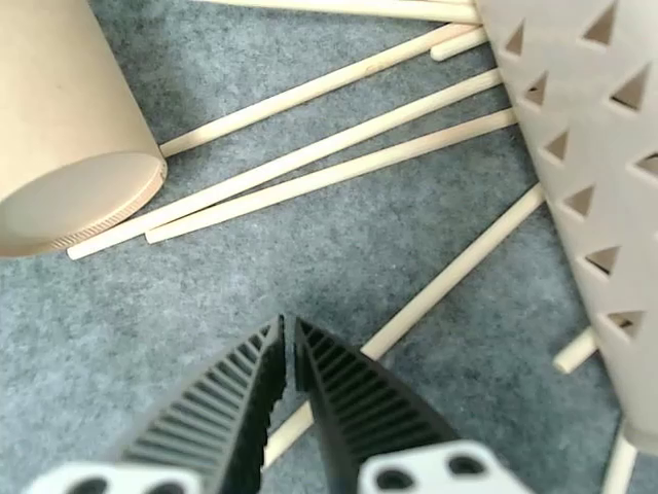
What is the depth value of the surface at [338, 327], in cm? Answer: From the viewpoint of this photo, the surface at [338, 327] is 16.5 centimeters away.
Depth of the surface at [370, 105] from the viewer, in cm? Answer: In this image, the depth of the surface at [370, 105] is roughly 17.0 centimeters.
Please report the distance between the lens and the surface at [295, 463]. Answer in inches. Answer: The distance between the lens and the surface at [295, 463] is 6.3 inches.
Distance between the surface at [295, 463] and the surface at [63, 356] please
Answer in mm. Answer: The vector from the surface at [295, 463] to the surface at [63, 356] has a length of 88 millimeters.
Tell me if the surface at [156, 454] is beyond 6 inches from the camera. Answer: No
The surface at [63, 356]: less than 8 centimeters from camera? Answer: No
